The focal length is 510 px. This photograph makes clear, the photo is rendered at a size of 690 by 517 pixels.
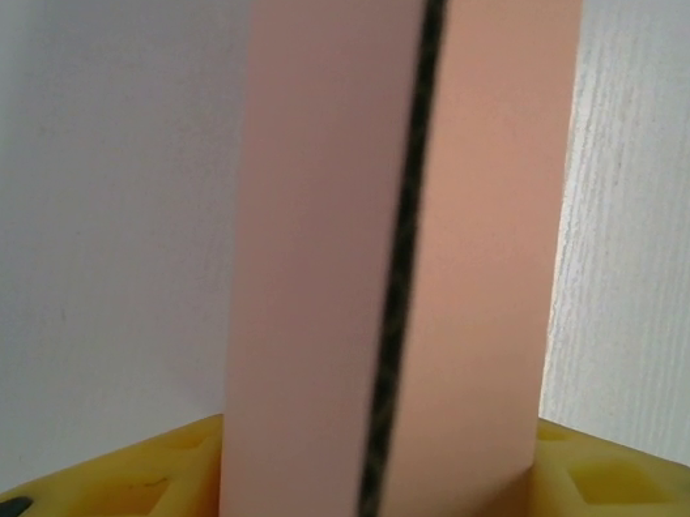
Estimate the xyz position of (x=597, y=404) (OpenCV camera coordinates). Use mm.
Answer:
(88, 50, 177)

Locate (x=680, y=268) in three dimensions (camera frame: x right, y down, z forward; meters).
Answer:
(0.117, 0.003, 0.177)

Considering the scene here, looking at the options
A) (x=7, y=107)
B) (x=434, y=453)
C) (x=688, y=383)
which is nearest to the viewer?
(x=434, y=453)

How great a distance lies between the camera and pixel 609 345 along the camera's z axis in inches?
6.92

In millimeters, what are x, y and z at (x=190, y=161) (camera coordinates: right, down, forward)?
(-48, -30, 158)

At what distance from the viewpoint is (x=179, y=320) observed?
160 millimetres

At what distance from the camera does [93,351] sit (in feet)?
0.519

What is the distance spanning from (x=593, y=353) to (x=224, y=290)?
0.415 feet

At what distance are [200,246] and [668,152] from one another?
0.160 meters

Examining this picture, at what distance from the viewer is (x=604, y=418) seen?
177mm

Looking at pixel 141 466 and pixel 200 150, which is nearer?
pixel 141 466

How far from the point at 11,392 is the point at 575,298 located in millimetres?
184

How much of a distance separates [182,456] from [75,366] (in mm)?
103

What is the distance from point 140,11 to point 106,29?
0.038 feet

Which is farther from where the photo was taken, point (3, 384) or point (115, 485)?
point (3, 384)

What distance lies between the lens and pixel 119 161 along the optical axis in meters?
0.156

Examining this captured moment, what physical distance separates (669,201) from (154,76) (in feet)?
0.575

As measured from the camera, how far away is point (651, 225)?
17.5cm

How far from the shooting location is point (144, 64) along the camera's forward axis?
155 mm

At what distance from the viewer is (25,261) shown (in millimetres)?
155

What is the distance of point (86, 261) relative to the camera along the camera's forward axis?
15.7cm

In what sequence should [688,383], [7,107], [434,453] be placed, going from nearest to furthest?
[434,453] < [7,107] < [688,383]

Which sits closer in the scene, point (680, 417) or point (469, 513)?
point (469, 513)
